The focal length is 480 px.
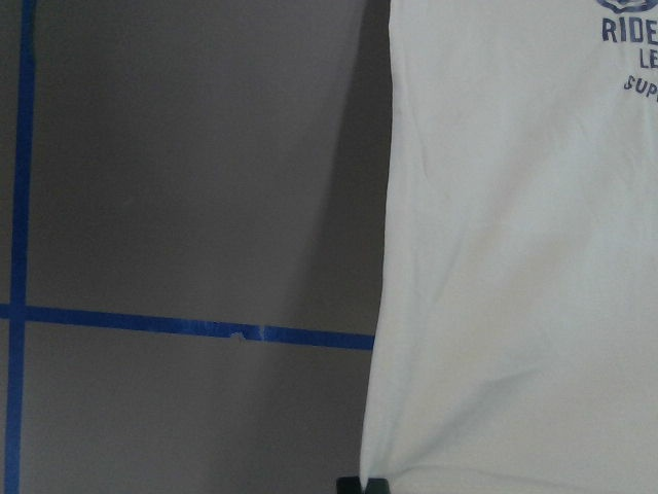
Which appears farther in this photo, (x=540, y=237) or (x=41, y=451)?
(x=41, y=451)

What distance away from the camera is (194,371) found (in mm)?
302

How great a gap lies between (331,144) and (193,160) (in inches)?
3.42

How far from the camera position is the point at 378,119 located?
0.298 m

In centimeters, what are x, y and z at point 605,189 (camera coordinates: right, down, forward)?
(16.9, -3.7, 29.3)

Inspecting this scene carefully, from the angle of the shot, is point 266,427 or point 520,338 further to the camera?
point 266,427

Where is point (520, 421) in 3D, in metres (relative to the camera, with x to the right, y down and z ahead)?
(0.114, 0.103, 0.286)

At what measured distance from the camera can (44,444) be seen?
30.3 cm

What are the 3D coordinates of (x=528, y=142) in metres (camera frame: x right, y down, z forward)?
(0.120, -0.065, 0.288)

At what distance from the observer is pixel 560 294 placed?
11.17 inches

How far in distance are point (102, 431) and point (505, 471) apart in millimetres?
251

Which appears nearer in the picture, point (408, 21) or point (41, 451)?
point (408, 21)

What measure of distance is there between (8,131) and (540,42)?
330 millimetres

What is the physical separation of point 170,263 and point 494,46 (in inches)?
9.48

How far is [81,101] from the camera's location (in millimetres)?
294

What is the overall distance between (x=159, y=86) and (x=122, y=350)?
0.166 m

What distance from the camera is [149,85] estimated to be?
295 millimetres

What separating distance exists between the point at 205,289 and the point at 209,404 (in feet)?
0.240

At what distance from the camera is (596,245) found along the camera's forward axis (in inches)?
11.45

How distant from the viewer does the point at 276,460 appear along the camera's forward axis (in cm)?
30.7

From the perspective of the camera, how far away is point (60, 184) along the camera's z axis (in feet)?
0.974
